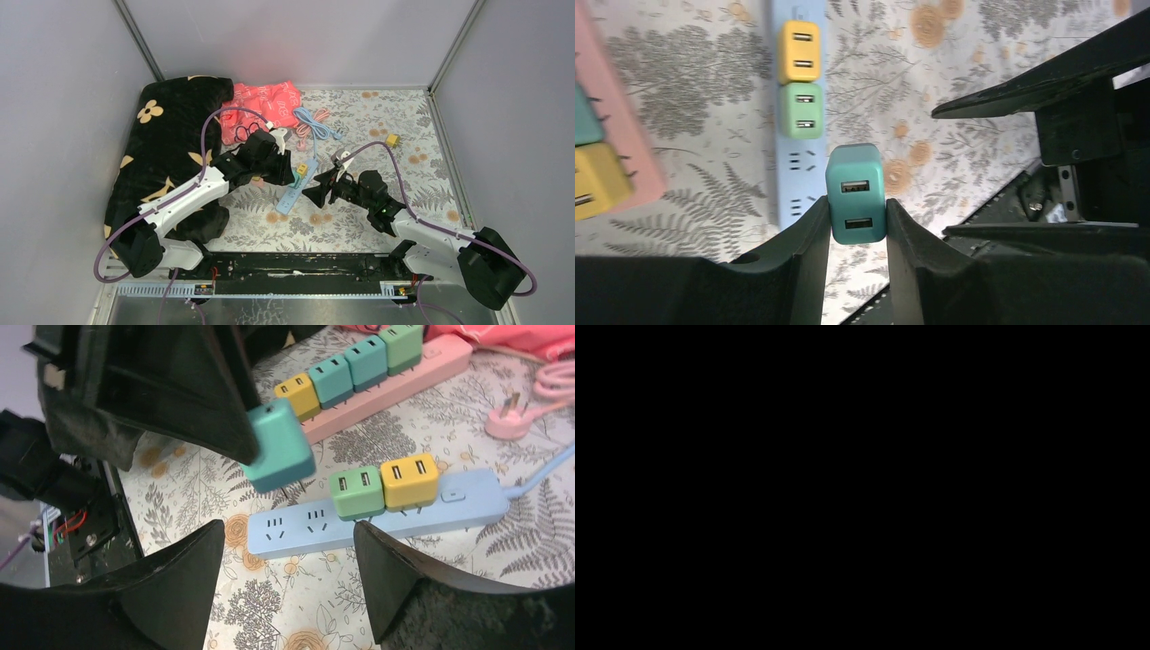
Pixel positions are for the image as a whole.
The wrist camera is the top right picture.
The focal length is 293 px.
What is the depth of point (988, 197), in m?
0.394
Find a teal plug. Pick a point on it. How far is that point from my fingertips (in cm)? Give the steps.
Where the fingertips would meet: pixel (860, 202), depth ~ 14.9 cm
Teal plug: pixel (856, 192), depth ~ 12.9 cm
Ahead = object depth - fingertip depth = 12.9 - 14.9 = -2.0 cm
Right of the fingertips ~ -0.1 cm
Down from the fingertips ~ -0.7 cm
Distance = sqrt(ahead**2 + right**2 + down**2) = sqrt((-2.0)**2 + (-0.1)**2 + (-0.7)**2) = 2.1 cm
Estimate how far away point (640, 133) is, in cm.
21.3
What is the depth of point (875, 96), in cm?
30.8
